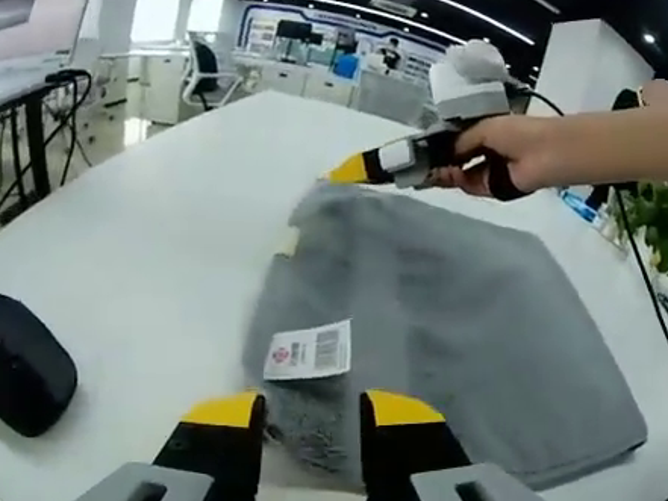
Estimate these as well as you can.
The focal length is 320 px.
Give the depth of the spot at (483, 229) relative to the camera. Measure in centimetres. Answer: 42.3
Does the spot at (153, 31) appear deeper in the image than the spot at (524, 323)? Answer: yes
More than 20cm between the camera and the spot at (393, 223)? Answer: yes
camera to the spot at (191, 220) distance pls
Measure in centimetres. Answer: 26.7
